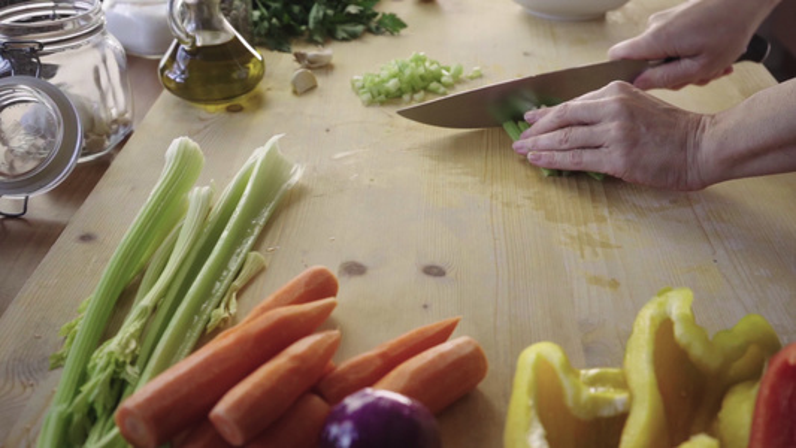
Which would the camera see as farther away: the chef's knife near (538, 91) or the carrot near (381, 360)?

The chef's knife.

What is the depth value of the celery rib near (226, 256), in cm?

80.6 centimetres.

